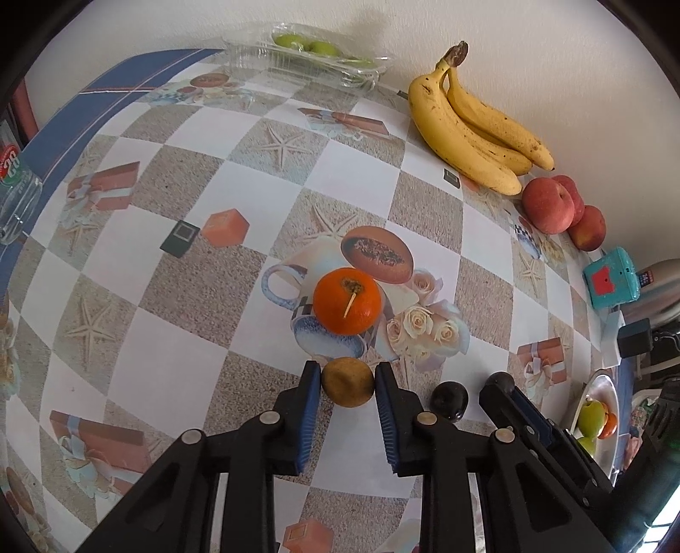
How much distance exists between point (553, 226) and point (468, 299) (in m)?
0.184

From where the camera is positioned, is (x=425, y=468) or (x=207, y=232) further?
(x=207, y=232)

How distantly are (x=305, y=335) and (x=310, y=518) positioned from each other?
0.367 feet

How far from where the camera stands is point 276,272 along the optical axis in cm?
15.2

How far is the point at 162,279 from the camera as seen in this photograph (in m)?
0.131

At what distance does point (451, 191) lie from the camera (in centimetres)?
21.7

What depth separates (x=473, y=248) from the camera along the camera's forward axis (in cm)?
20.1

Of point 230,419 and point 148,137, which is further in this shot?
point 148,137

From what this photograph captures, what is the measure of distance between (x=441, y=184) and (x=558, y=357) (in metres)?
0.216

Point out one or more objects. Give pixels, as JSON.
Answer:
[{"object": "clear cup", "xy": [17, 200]}]

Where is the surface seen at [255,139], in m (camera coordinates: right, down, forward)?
(-0.073, -0.131, 0.176)

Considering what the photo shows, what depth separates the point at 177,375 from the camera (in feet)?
0.390

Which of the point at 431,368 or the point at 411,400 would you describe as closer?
the point at 411,400

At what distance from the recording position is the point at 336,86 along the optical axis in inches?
9.47

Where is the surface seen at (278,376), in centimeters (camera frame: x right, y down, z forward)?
(-3.6, 4.2, 13.6)

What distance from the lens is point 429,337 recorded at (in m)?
0.167

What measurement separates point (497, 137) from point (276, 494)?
1.308 feet

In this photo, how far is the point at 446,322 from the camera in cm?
17.4
